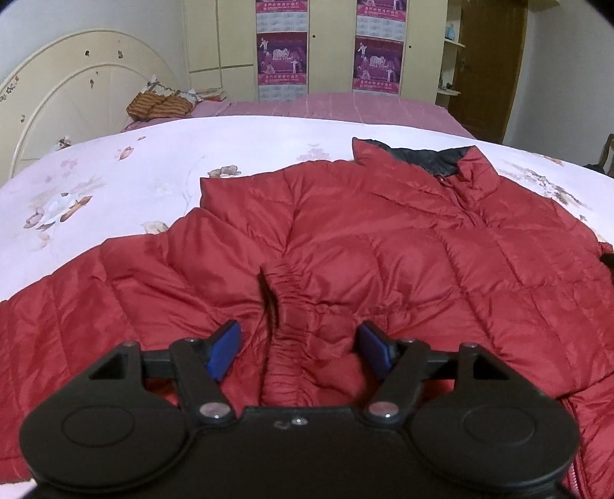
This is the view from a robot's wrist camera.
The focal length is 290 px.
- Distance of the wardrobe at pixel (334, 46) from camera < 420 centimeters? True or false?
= True.
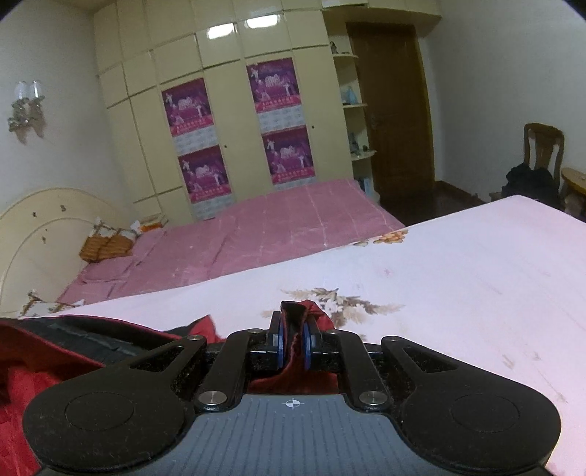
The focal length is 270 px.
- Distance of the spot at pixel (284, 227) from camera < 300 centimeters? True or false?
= True.
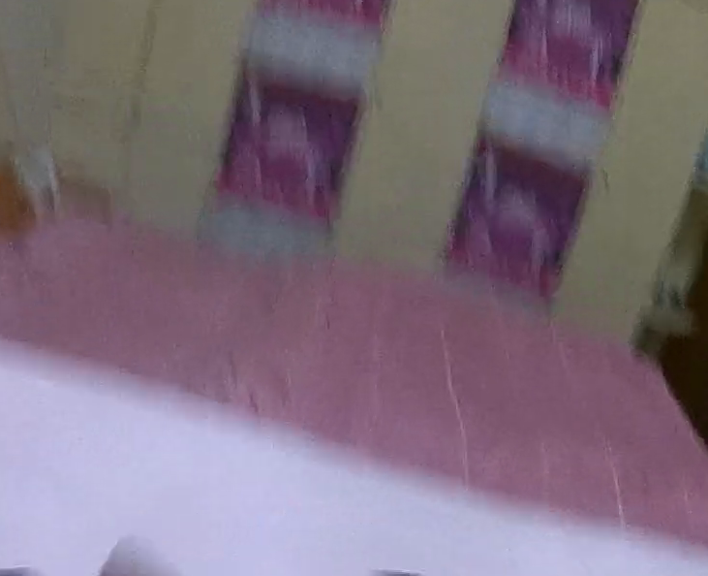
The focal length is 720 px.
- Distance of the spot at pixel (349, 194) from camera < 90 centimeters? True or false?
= False.
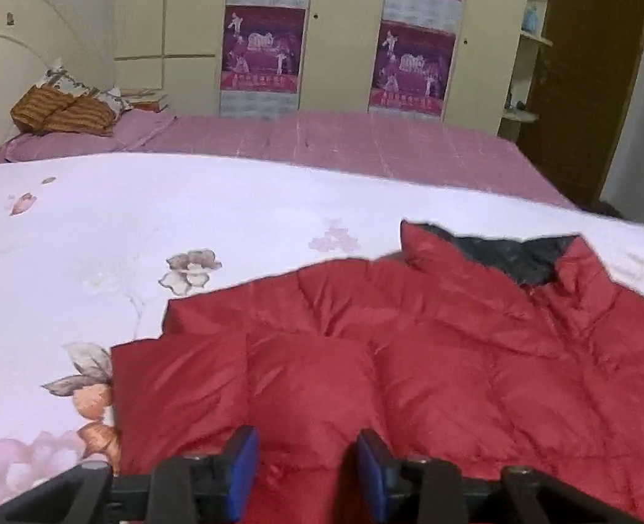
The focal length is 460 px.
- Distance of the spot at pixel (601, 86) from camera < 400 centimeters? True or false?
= True.
